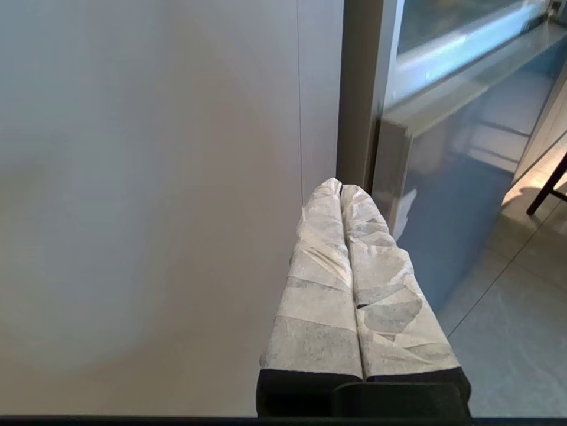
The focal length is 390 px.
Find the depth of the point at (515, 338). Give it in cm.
109.0
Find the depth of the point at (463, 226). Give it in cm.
86.2
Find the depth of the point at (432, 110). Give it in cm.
50.9
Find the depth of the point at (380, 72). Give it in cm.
46.6
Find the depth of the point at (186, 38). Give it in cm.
30.1
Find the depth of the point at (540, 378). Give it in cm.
100.8
